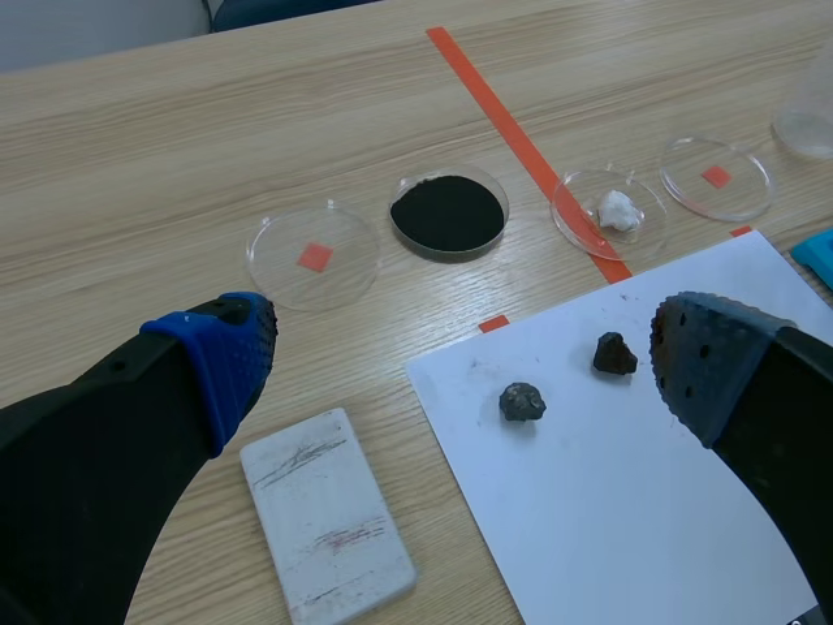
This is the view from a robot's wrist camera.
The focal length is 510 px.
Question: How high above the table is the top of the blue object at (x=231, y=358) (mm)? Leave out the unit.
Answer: 213

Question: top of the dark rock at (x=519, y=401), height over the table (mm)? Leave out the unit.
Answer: 18

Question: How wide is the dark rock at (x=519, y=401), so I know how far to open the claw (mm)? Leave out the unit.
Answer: 25

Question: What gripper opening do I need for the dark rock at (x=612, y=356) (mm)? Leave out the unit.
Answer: 24

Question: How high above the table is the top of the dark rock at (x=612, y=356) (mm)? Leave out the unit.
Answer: 19

